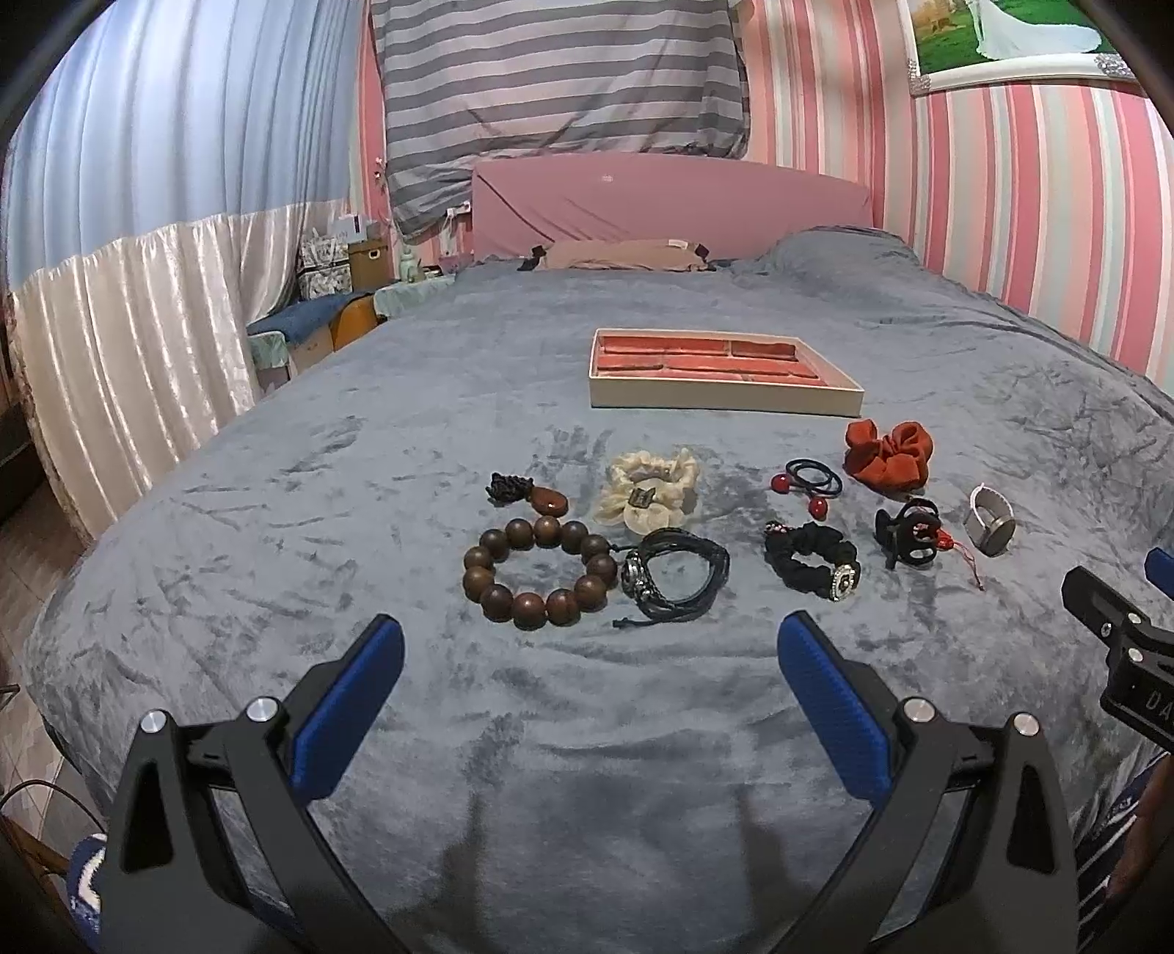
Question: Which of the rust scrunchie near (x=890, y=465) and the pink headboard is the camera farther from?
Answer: The pink headboard.

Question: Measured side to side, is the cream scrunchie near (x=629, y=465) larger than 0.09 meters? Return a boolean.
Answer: False

